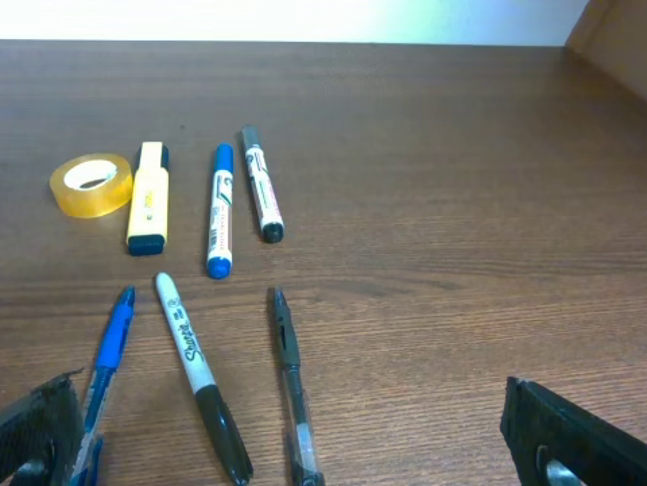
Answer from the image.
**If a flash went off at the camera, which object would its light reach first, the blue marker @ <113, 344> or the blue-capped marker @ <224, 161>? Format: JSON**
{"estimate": "the blue marker"}

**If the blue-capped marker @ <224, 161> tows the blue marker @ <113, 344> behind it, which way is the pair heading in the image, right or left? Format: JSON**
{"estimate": "right"}

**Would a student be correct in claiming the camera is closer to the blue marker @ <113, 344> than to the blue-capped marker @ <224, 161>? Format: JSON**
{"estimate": "yes"}

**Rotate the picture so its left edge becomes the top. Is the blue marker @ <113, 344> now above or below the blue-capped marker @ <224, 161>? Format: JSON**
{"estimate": "above"}

